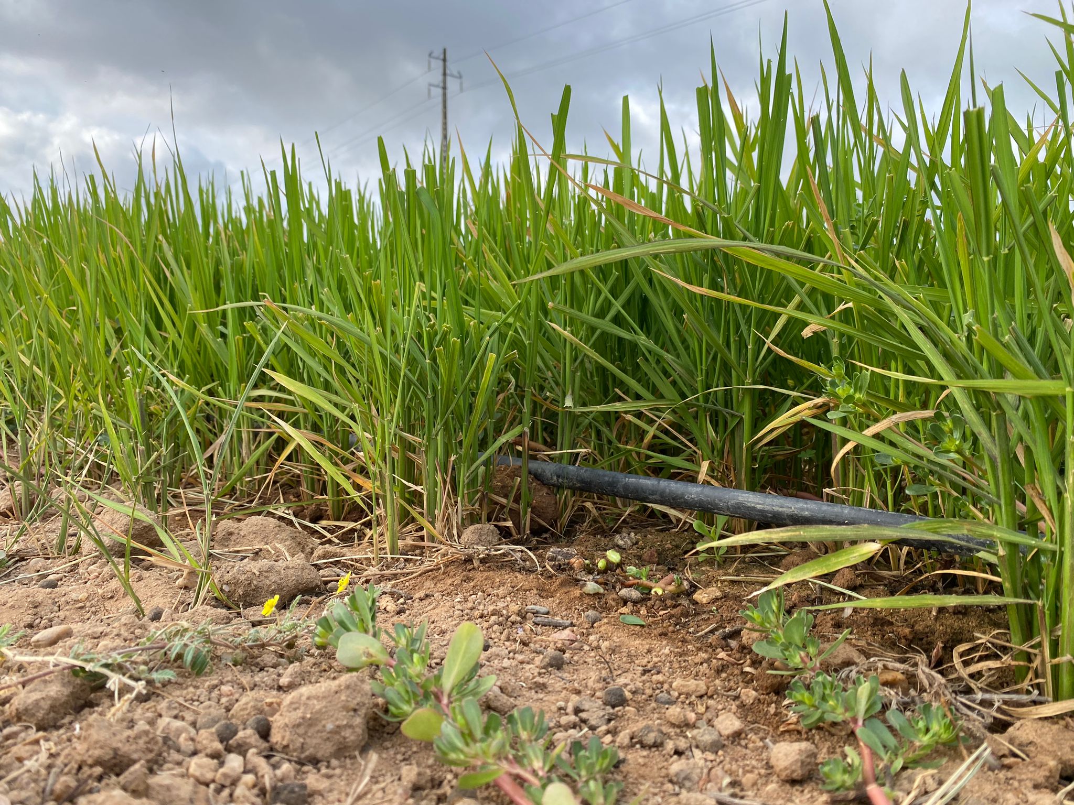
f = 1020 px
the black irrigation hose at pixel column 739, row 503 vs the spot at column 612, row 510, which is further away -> the spot at column 612, row 510
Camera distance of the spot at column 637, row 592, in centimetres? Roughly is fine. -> 71 centimetres
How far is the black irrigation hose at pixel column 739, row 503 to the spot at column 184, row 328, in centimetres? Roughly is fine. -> 52 centimetres
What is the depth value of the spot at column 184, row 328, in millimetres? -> 915 millimetres
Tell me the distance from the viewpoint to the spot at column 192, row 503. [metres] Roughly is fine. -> 0.91 metres
